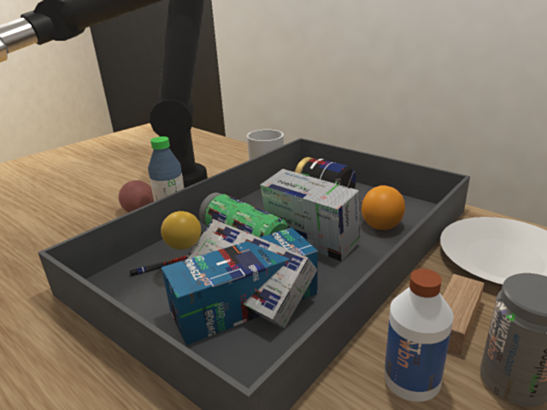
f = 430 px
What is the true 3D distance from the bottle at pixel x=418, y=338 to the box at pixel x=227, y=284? 23.5 centimeters
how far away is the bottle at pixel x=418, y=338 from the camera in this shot 41.6 centimeters
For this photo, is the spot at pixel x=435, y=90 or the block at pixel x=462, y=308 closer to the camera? the block at pixel x=462, y=308
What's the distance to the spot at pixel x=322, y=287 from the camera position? 63.3 centimeters
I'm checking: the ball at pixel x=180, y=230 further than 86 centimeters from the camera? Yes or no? no
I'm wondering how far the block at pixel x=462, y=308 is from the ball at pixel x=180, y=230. 39.1 centimeters
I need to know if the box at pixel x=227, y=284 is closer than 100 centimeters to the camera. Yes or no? yes
